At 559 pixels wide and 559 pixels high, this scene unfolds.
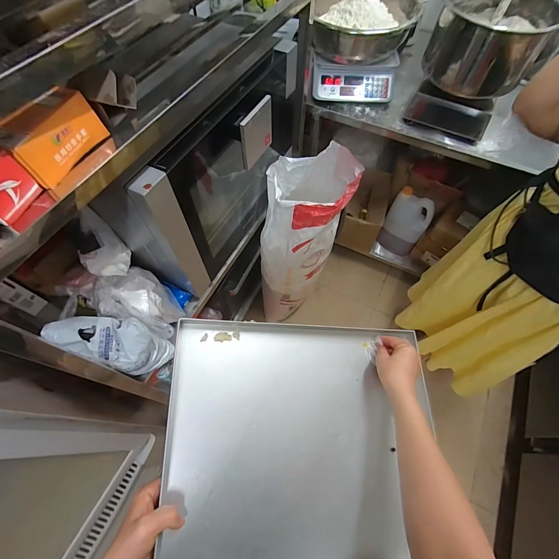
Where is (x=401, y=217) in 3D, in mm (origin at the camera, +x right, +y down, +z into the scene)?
(570, -288, 1380)

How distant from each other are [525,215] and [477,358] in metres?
0.490

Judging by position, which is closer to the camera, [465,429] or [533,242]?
[533,242]

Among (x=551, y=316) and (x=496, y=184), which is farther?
(x=496, y=184)

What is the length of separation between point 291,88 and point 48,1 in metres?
0.561

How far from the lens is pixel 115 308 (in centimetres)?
69.9

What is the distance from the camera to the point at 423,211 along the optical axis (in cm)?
133.3

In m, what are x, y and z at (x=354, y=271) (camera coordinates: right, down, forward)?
(0.403, -0.044, 1.584)

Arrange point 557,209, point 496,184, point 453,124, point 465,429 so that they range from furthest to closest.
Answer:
point 465,429 > point 496,184 > point 453,124 > point 557,209

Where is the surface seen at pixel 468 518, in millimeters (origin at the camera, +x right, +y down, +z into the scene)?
(209, 263, 325)

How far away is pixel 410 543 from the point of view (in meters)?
0.346

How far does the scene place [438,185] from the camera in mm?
1266

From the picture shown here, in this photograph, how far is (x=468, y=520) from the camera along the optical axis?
323 millimetres

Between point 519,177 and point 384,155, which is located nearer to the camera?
point 519,177

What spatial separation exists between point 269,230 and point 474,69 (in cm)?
73.5

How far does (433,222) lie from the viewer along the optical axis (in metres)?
1.338

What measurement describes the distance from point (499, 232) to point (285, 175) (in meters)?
0.646

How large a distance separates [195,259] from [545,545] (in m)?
1.286

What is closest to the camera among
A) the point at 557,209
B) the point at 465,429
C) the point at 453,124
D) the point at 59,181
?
the point at 59,181

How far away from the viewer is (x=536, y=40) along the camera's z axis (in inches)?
29.09

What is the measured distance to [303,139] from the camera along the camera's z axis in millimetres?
1130

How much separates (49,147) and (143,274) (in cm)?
43.6

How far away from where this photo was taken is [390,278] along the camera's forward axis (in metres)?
1.603
